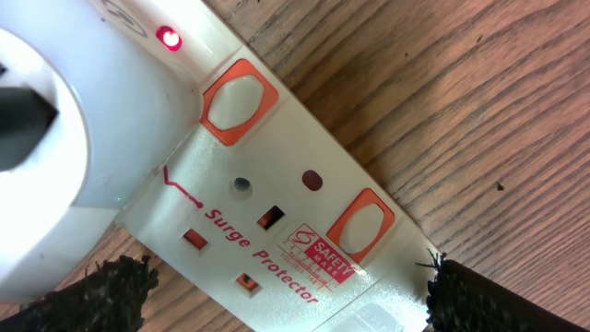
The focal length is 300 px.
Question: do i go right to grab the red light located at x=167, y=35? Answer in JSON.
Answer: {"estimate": false}

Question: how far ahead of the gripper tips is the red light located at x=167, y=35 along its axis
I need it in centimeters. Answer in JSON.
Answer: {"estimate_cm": 1.0}

